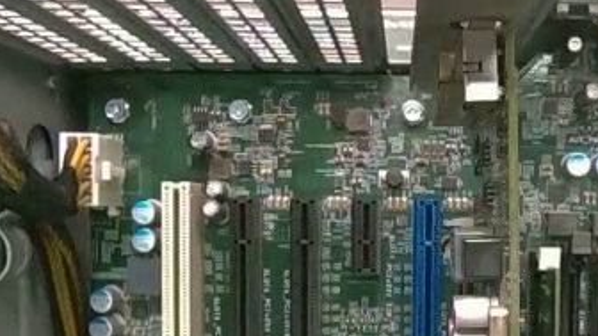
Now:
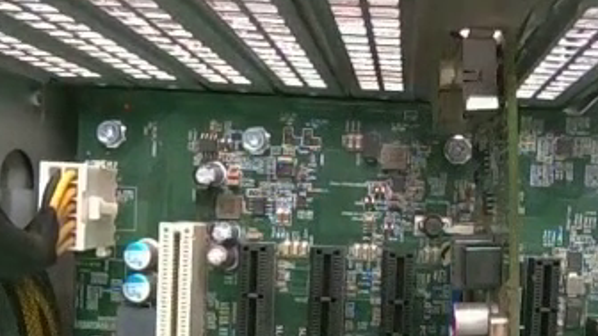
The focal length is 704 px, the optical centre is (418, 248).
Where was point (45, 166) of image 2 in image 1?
[64, 136]
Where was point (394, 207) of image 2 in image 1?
[360, 163]
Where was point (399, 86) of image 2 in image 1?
[357, 59]
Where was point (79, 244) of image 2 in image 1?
[94, 201]
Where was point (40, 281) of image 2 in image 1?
[62, 234]
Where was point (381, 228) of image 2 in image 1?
[350, 182]
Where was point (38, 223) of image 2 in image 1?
[62, 178]
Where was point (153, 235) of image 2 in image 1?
[156, 195]
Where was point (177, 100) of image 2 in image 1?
[171, 80]
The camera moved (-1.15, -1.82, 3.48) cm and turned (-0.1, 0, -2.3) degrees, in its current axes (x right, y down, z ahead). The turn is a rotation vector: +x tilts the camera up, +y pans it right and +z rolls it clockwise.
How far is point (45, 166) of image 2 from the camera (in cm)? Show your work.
Same point in image 1: (64, 136)
Lens distortion: small
Corrected for the turn = (64, 136) rotated by (0.1, 0, 2.3) degrees = (69, 121)
Parallax in y = 121 - 166 = -45 px
Pixels from centre = 121 - 248 = -127 px
Depth = (focal length * move down - pixels from centre * move ahead) / parallax = (704 * (-1.82) - (-127) * 3.48) / (-45) = (-1281.28 - (-441.96)) / (-45) = -839.32 / (-45) = 18.7 cm
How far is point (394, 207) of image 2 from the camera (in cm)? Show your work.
Same point in image 1: (360, 163)
Lens distortion: small
Corrected for the turn = (360, 163) rotated by (0.1, 0, 2.3) degrees = (363, 159)
Parallax in y = 159 - 207 = -48 px
Pixels from centre = 159 - 248 = -89 px
Depth = (focal length * move down - pixels from centre * move ahead) / parallax = (704 * (-1.82) - (-89) * 3.48) / (-48) = (-1281.28 - (-309.72)) / (-48) = -971.56 / (-48) = 20.2 cm
